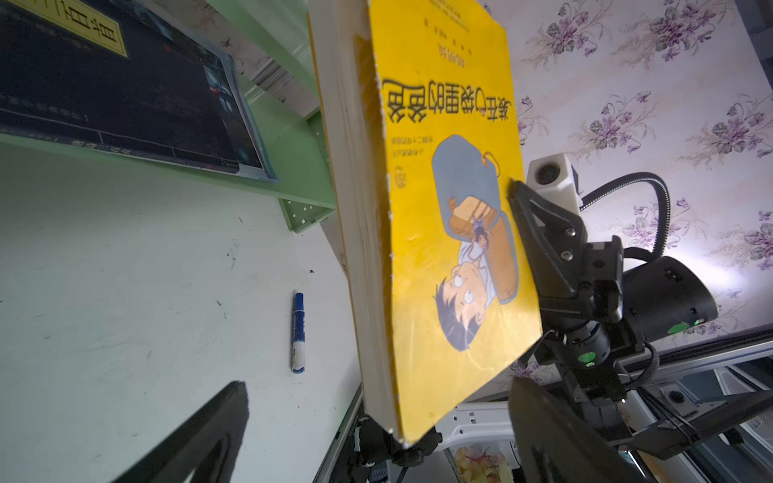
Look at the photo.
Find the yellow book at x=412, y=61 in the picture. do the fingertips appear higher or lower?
Lower.
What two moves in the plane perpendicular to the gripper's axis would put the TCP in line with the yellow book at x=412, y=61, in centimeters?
Right by 1.6 cm, then up by 10.0 cm.
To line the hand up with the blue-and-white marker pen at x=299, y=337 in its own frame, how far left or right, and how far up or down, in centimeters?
Left by 13.3 cm, then down by 25.6 cm.
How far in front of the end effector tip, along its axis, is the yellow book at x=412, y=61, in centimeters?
8.3 cm.
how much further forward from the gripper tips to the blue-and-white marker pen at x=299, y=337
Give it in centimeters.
27.8 cm.
